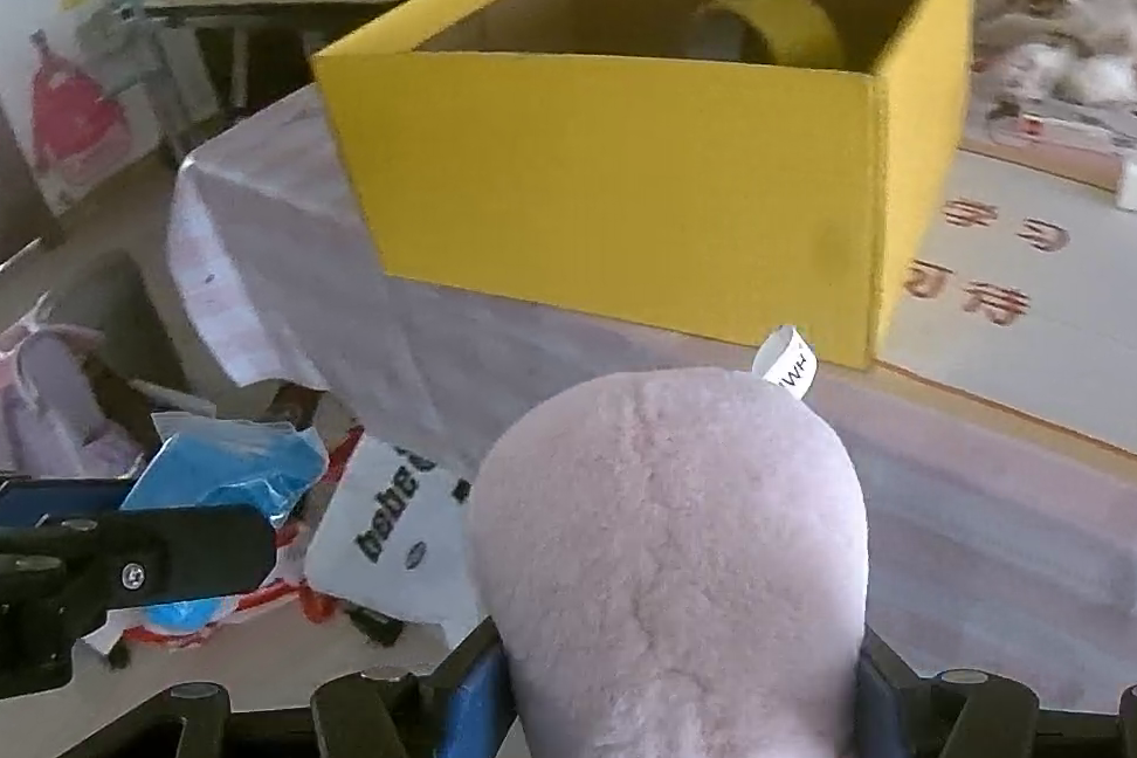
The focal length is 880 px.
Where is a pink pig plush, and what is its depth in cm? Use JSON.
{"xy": [667, 536], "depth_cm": 11.8}
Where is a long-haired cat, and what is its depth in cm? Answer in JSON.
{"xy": [1096, 7], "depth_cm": 47.7}
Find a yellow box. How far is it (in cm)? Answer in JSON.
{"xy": [530, 139], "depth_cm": 30.9}
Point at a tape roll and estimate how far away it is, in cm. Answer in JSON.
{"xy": [771, 23], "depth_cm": 39.0}
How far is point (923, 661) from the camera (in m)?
0.36
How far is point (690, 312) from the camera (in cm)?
34.0
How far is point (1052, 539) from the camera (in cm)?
27.4
